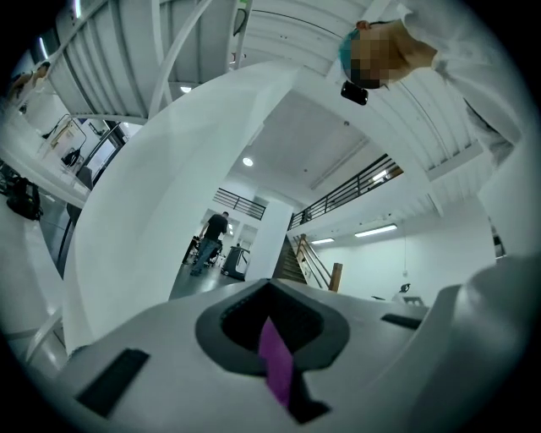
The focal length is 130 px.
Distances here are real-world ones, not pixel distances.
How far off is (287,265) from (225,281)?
176.9 centimetres

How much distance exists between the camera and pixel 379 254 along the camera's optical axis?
2.498m

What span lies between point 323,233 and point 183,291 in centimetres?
419.0

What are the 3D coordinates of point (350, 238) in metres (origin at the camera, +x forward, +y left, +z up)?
(3.656, -2.593, -0.734)

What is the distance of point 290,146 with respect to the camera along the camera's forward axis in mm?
4991

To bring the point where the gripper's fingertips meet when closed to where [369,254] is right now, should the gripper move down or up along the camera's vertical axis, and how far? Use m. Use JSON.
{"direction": "down", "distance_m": 0.975}

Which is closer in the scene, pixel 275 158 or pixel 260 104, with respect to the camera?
pixel 260 104

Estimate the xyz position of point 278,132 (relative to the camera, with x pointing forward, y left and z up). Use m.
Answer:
(4.518, -0.365, 3.315)

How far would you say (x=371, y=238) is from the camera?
2.930 m

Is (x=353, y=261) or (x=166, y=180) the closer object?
(x=166, y=180)

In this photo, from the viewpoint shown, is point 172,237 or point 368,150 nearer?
point 172,237

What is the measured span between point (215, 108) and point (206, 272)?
373.4 centimetres

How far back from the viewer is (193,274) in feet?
8.064

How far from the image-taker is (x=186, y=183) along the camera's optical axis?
0.255 metres

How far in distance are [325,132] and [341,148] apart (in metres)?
0.966

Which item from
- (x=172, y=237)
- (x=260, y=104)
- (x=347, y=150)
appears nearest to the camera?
(x=172, y=237)

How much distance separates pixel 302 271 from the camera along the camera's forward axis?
11.119ft

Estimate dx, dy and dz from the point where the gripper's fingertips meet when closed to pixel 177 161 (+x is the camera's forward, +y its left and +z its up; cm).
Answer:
(10.4, 19.4, 16.5)

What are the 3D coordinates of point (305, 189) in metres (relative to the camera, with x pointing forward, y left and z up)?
(7.187, -2.109, 1.525)

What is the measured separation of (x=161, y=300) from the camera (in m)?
0.277

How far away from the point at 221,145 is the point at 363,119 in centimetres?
159.8

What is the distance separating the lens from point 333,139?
415.8cm

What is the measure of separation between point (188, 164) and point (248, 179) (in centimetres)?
698.2

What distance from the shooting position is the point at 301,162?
5.586 m

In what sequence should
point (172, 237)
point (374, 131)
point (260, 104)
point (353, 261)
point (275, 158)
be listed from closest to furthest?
point (172, 237), point (260, 104), point (374, 131), point (353, 261), point (275, 158)

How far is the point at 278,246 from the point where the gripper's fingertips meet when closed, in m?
2.134

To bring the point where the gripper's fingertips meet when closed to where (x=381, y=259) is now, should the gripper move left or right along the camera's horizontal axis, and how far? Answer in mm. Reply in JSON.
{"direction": "right", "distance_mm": 2701}
